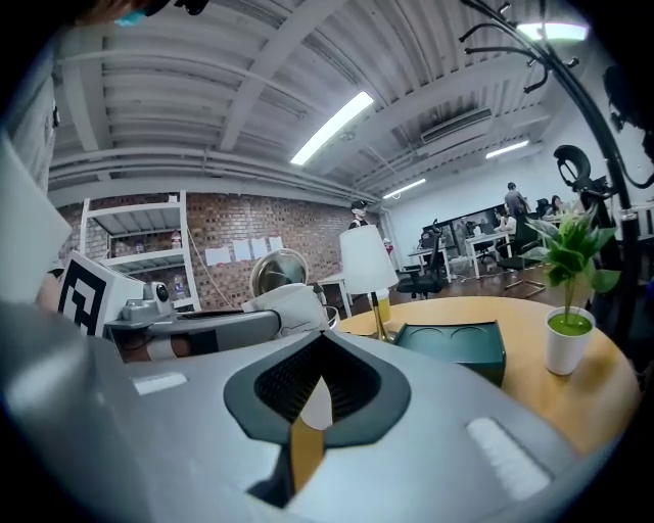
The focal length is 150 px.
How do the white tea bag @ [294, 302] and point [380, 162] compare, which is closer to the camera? the white tea bag @ [294, 302]
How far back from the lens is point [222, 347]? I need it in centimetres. 8.9 cm
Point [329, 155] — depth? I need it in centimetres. 240.2 cm
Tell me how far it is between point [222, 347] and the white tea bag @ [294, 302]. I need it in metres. 0.074 m
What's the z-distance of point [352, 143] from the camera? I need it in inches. 83.1 in
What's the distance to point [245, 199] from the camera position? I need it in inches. 86.5 in
